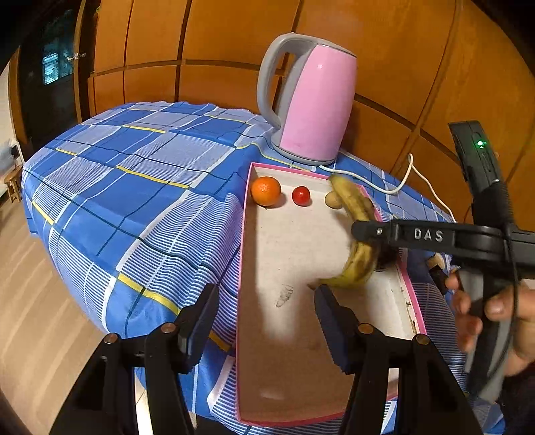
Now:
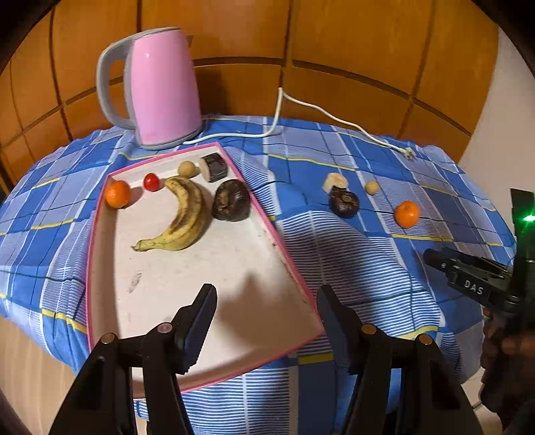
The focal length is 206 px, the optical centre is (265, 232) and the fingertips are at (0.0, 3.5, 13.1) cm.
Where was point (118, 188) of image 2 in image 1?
[273, 186]
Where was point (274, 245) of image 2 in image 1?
[407, 304]
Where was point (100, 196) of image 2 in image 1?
[245, 184]
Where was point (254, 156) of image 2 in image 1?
[385, 212]
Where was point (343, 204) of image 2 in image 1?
[444, 286]
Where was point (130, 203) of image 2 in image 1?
[273, 206]
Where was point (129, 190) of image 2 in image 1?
[279, 193]
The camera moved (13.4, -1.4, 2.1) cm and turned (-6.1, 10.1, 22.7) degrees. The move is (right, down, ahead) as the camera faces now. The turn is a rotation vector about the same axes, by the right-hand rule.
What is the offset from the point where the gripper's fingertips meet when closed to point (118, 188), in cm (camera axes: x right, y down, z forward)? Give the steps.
Match in image 1: (273, 186)
Lens distortion: too large to triangulate
Depth ≈ 21.4 cm
Right of the camera ≈ -19.3 cm
Down from the camera ≈ -5.9 cm
From the fingertips = (right, down, depth) - fingertips = (-19.3, -5.9, 21.4) - (0.0, 3.5, 13.1) = (-19.3, -9.4, 8.3) cm
Would closing now pinch that exact spot? no
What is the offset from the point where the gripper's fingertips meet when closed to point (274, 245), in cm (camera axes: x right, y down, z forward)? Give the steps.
Match in image 1: (407, 304)
Lens distortion: too large to triangulate
Depth ≈ 19.1 cm
Right of the camera = (x - centre x) × depth / focal length = (274 - 265) × 19.1 / 206 = 0.8 cm
Down from the camera = (y - centre y) × depth / focal length = (245 - 232) × 19.1 / 206 = 1.2 cm
From the fingertips = (right, down, depth) - fingertips = (0.8, 1.2, 19.1) - (0.0, 3.5, 13.1) = (0.8, -2.3, 6.0) cm
Would closing now pinch that exact spot? no
